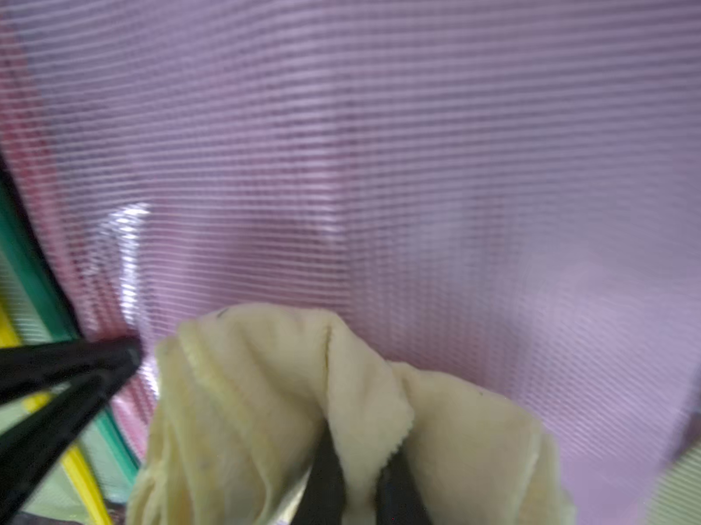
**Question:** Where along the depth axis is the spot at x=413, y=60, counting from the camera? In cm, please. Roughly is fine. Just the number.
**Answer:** 8

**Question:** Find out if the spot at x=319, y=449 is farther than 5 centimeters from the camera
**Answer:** yes

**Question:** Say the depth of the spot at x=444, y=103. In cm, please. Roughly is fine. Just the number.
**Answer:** 9

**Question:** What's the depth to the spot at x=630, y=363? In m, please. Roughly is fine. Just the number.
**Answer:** 0.10

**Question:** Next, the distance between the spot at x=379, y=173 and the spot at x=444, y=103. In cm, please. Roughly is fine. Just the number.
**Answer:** 3

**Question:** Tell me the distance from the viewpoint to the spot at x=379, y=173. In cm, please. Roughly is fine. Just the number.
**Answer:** 9

